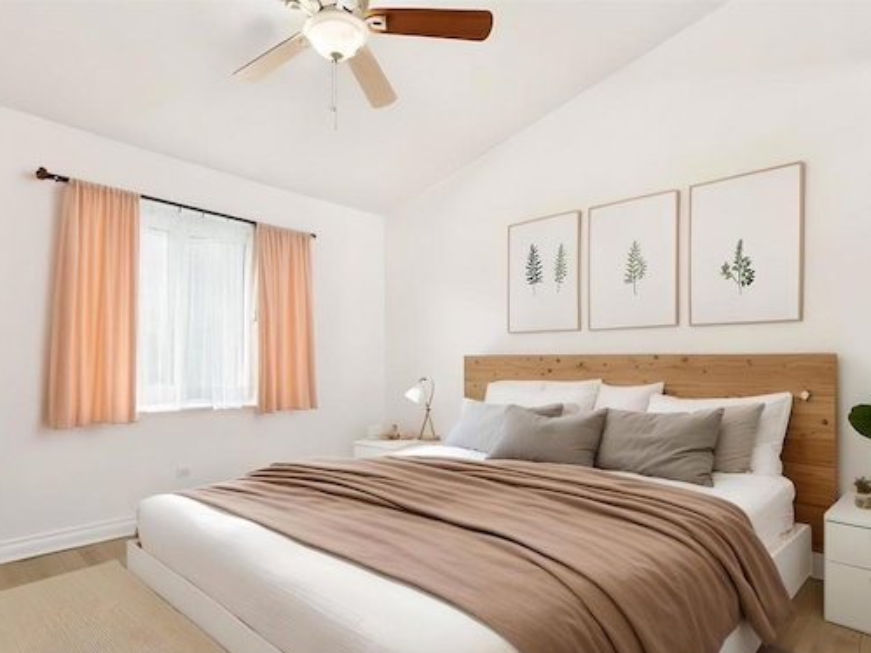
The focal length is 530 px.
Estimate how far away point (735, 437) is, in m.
2.55
